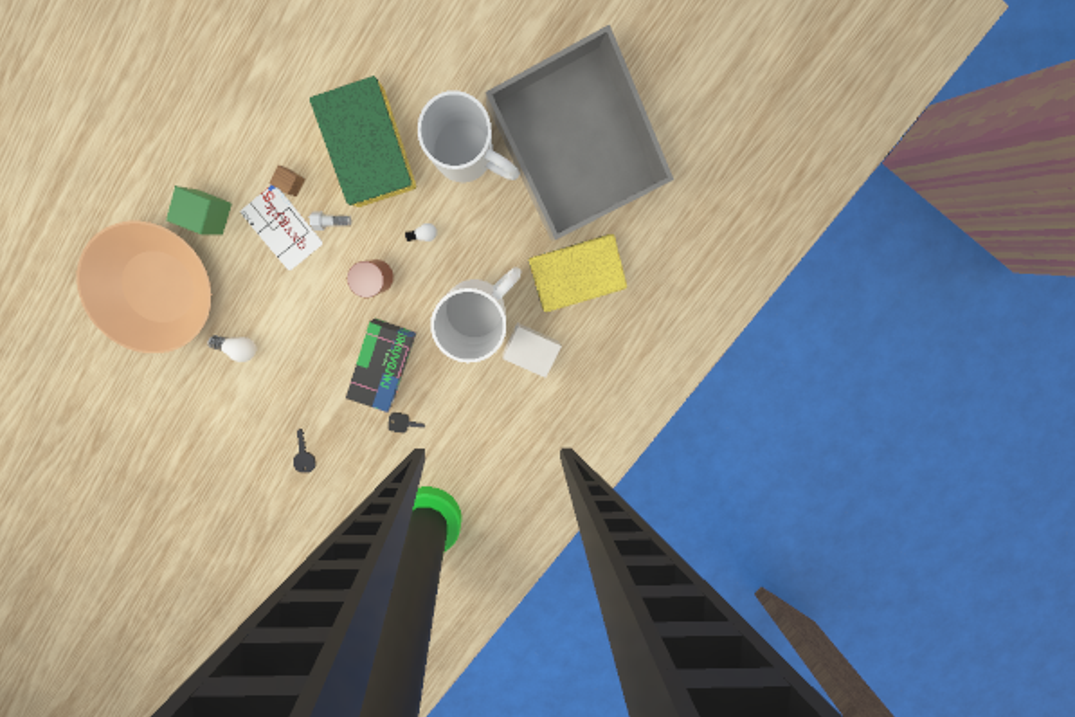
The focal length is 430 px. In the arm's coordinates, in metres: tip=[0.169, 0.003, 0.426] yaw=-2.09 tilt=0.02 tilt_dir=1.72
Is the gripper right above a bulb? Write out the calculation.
Bulb: at (422, 233)
Where the gripper would land: (496, 307)
Gap right in the image ~ -0.083 m
Gap up in the image ~ 0.086 m
Image right, in the arm's axes = (cos(yaw), sin(yaw)) = (cos(-2.09), sin(-2.09)) = (-0.496, -0.868)
Image up, in the arm's axes = (-sin(yaw), cos(yaw)) = (0.868, -0.496)
Move = gap right * image right + gap up * image up = -0.083 * (-0.496, -0.868) + 0.086 * (0.868, -0.496) = (0.116, 0.029) m
New position = tip + move = (0.169, 0.003) + (0.116, 0.029) = (0.285, 0.032) m
Length of the move = sqrt(0.116**2 + 0.029**2) = 0.120 m
Lined up (within 0.02 m)? 0.120 >= 0.02, so no
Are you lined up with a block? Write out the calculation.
Block: at (532, 350)
Where the gripper would land: (496, 307)
Gap right in the image ~ 0.041 m
Gap up in the image ~ -0.048 m
Image right, in the arm's axes = (cos(yaw), sin(yaw)) = (cos(-2.09), sin(-2.09)) = (-0.496, -0.868)
Image up, in the arm's axes = (-sin(yaw), cos(yaw)) = (0.868, -0.496)
Move = gap right * image right + gap up * image up = 0.041 * (-0.496, -0.868) + (-0.048) * (0.868, -0.496) = (-0.062, -0.012) m
New position = tip + move = (0.169, 0.003) + (-0.062, -0.012) = (0.107, -0.009) m
Length of the move = sqrt((-0.062)**2 + (-0.012)**2) = 0.063 m
Lined up (within 0.02 m)? 0.063 >= 0.02, so no
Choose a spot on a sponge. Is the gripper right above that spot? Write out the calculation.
Sponge: at (578, 272)
Where the gripper would land: (496, 307)
Gap right in the image ~ 0.094 m
Gap up in the image ~ 0.042 m
Image right, in the arm's axes = (cos(yaw), sin(yaw)) = (cos(-2.09), sin(-2.09)) = (-0.496, -0.868)
Image up, in the arm's axes = (-sin(yaw), cos(yaw)) = (0.868, -0.496)
Move = gap right * image right + gap up * image up = 0.094 * (-0.496, -0.868) + 0.042 * (0.868, -0.496) = (-0.010, -0.102) m
New position = tip + move = (0.169, 0.003) + (-0.010, -0.102) = (0.159, -0.099) m
Length of the move = sqrt((-0.010)**2 + (-0.102)**2) = 0.102 m
Lined up (within 0.02 m)? 0.102 >= 0.02, so no
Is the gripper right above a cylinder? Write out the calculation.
Cylinder: at (370, 278)
Where the gripper would land: (496, 307)
Gap right in the image ~ -0.137 m
Gap up in the image ~ 0.038 m
Image right, in the arm's axes = (cos(yaw), sin(yaw)) = (cos(-2.09), sin(-2.09)) = (-0.496, -0.868)
Image up, in the arm's axes = (-sin(yaw), cos(yaw)) = (0.868, -0.496)
Move = gap right * image right + gap up * image up = -0.137 * (-0.496, -0.868) + 0.038 * (0.868, -0.496) = (0.101, 0.100) m
New position = tip + move = (0.169, 0.003) + (0.101, 0.100) = (0.270, 0.103) m
Length of the move = sqrt(0.101**2 + 0.100**2) = 0.142 m
Lined up (within 0.02 m)? 0.142 >= 0.02, so no
